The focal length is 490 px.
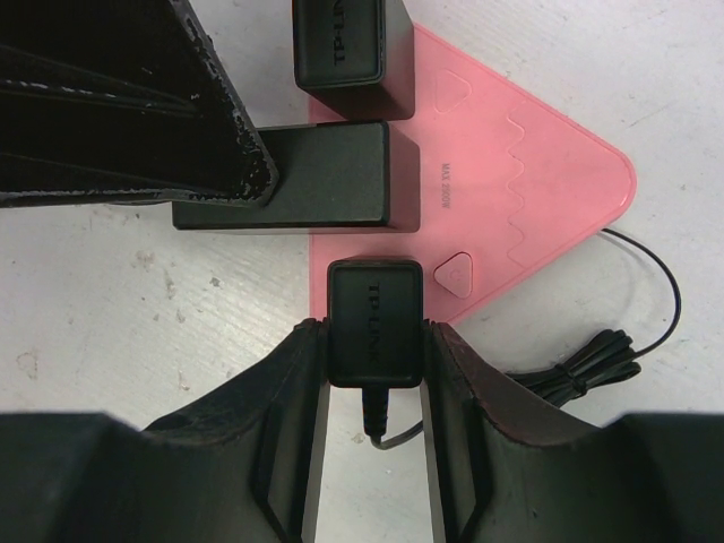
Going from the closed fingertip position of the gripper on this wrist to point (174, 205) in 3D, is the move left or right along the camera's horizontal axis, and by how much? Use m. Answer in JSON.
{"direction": "left", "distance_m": 0.062}

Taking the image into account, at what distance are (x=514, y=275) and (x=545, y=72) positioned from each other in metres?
0.098

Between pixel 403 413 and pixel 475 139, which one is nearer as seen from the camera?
pixel 475 139

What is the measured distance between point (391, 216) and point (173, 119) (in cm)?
5.9

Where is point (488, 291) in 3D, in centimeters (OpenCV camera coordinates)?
(4.4, 0.7, 16.9)

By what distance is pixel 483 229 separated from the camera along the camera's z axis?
16.8cm

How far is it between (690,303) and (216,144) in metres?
0.202

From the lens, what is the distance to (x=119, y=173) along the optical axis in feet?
0.373

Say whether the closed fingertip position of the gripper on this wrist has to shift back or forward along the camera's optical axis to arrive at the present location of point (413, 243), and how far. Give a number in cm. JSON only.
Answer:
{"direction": "forward", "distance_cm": 2.6}

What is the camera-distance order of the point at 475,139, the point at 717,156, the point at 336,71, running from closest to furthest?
the point at 336,71
the point at 475,139
the point at 717,156

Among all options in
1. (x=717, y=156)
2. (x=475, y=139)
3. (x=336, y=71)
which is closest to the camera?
(x=336, y=71)

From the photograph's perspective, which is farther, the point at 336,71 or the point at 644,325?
the point at 644,325

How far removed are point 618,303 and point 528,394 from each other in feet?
0.474

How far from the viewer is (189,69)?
108 millimetres

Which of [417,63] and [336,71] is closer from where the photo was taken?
[336,71]

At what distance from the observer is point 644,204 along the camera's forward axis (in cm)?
20.5

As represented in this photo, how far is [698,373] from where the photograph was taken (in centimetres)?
20.6

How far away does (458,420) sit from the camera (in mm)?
84

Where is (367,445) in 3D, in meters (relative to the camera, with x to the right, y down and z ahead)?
(0.003, 0.078, 0.220)

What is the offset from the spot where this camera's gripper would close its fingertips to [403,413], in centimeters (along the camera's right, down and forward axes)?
(1.4, 4.5, 6.9)

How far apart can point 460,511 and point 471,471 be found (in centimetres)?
1.4

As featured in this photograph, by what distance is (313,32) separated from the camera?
0.430 ft

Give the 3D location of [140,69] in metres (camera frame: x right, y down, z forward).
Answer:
(-0.046, -0.042, 0.103)

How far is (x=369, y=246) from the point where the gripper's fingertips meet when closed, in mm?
41

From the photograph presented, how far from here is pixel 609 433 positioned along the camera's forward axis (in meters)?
0.036

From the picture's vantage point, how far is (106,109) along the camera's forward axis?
103 mm
